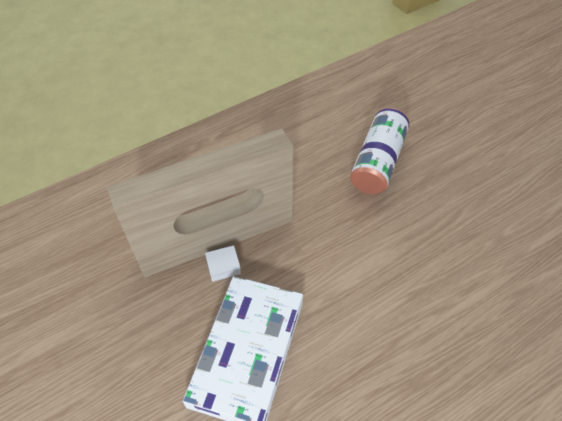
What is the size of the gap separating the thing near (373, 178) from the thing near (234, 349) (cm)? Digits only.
19.3

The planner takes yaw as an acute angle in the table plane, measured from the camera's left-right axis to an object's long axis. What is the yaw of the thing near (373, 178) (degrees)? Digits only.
68

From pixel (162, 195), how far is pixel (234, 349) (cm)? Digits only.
18.9

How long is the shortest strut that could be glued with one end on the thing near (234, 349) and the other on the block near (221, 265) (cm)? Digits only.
1.5

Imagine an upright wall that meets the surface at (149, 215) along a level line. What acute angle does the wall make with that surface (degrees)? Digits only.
0

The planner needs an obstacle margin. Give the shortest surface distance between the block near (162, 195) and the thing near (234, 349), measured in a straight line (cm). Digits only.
6.0

